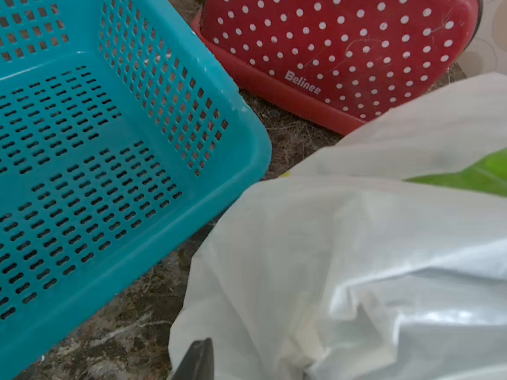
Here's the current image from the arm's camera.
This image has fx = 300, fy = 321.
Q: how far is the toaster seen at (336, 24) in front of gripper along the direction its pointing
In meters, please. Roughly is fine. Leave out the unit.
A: 0.24
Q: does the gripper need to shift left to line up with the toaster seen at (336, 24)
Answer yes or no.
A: No
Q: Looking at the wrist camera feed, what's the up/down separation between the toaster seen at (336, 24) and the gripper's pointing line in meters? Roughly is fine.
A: up by 0.09
